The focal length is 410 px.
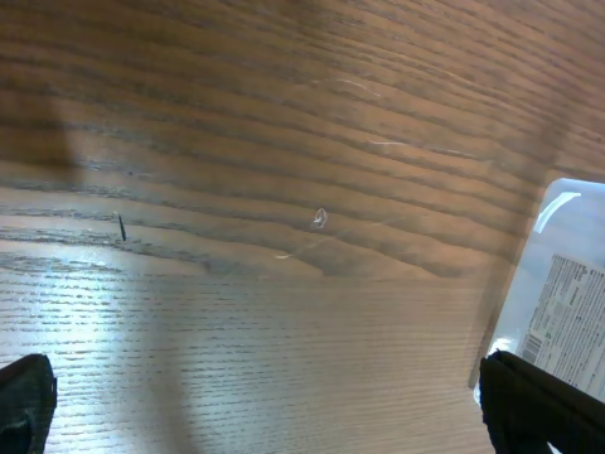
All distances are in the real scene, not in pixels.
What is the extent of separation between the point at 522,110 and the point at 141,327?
0.228m

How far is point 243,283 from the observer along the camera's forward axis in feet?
0.626

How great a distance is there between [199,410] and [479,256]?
18.3 centimetres

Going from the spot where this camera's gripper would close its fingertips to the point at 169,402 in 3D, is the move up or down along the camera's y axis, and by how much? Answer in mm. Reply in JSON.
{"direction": "down", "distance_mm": 51}

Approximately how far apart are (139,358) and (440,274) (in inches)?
6.70

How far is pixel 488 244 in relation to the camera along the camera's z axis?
254mm

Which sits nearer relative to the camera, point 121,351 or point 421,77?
point 121,351

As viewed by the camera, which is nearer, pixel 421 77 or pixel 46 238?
pixel 46 238

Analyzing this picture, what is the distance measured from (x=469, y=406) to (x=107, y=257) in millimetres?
273

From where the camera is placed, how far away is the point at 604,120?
0.264 m

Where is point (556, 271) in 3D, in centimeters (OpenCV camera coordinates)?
(14.1, 2.5, 23.3)

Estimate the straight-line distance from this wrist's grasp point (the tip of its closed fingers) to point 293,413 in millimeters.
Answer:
153

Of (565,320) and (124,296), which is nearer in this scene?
(124,296)

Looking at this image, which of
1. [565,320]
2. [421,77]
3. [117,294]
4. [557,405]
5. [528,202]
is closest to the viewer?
[557,405]

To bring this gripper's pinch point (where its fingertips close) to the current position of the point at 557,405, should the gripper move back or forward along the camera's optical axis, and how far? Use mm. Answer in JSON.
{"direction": "back", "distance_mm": 25}

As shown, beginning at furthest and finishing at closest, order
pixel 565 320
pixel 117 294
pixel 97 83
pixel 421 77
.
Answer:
pixel 565 320
pixel 421 77
pixel 117 294
pixel 97 83

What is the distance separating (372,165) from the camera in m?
0.201

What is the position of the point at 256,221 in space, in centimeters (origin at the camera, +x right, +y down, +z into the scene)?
(-2.1, -0.3, 18.4)

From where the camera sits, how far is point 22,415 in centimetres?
6.9

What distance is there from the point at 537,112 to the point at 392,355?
6.42 inches

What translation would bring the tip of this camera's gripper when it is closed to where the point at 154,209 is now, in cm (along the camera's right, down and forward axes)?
(-5.5, -4.1, 6.8)

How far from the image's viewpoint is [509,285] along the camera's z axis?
0.882 feet

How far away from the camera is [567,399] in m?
0.070

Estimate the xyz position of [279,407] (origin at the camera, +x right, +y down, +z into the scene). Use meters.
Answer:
(-0.013, 0.100, 0.225)

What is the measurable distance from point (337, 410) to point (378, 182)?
5.47 inches

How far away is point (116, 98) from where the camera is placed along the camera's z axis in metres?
0.145

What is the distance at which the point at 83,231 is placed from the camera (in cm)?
15.4
